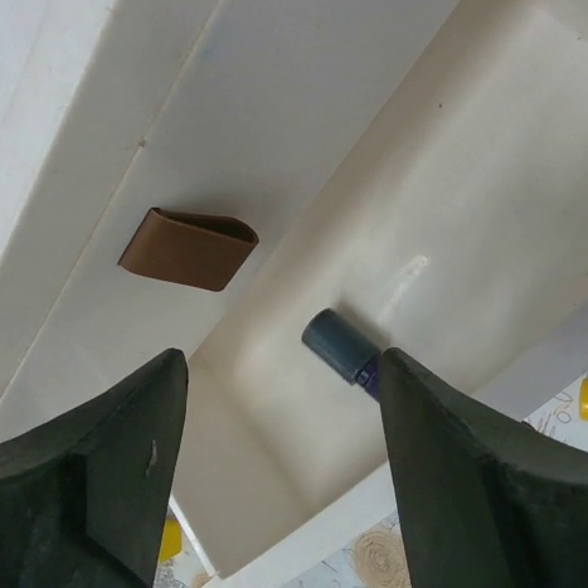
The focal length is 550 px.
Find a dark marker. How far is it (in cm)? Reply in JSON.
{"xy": [344, 349], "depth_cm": 23.9}
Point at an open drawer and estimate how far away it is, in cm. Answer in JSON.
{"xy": [552, 147], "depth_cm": 20.1}
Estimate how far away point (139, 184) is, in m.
0.13
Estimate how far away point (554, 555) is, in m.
0.06
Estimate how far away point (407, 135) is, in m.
0.23
